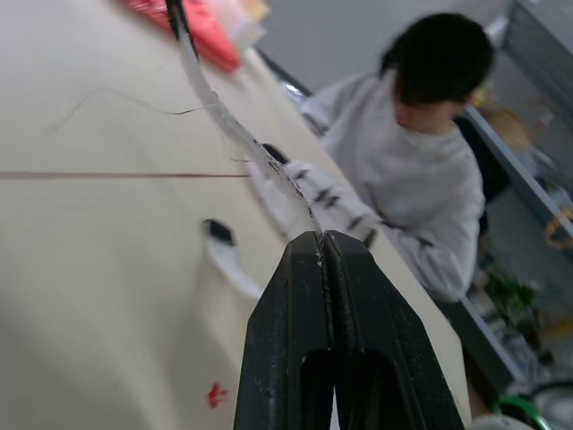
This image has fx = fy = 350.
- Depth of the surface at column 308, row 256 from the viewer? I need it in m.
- 0.078 m
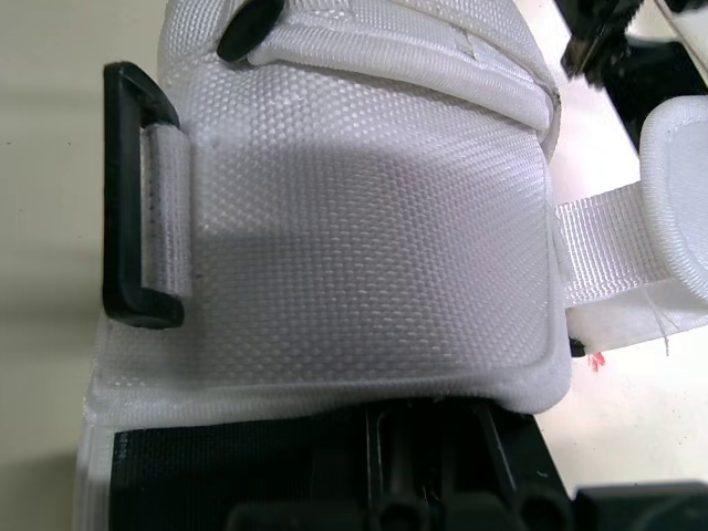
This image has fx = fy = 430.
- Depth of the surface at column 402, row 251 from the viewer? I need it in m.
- 0.068 m
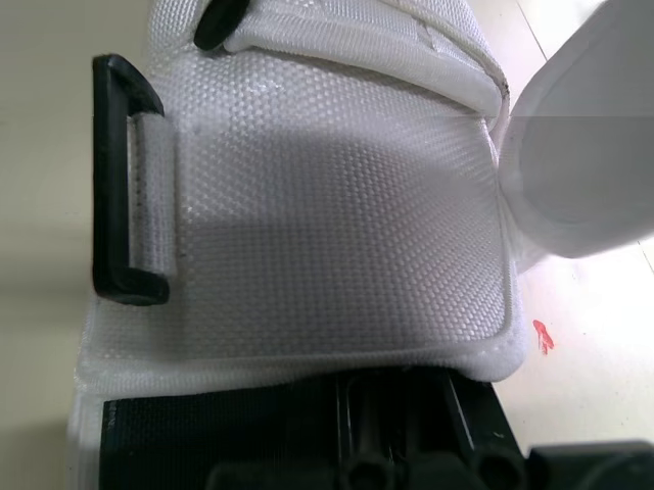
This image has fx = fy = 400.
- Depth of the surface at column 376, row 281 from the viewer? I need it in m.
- 0.064 m
